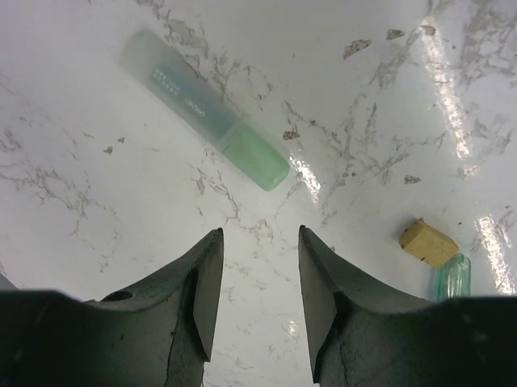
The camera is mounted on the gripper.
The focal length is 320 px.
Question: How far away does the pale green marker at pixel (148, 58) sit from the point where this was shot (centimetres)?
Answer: It's 18.9 cm away.

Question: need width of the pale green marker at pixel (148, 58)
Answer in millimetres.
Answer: Roughly 24 mm.

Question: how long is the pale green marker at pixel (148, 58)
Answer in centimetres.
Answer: 12.4 cm.

